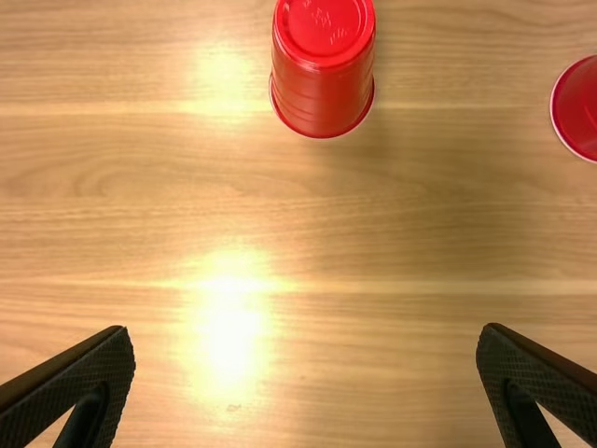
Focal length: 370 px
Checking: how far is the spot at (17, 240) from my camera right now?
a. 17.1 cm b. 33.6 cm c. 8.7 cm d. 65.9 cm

b.

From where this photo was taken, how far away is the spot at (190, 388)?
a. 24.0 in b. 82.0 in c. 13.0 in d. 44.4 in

c.

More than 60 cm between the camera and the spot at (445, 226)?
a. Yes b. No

b.

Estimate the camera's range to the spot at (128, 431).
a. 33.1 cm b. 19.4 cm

a.

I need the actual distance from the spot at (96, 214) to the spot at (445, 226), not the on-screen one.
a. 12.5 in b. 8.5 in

a.

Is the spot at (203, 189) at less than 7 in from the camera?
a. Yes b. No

b.

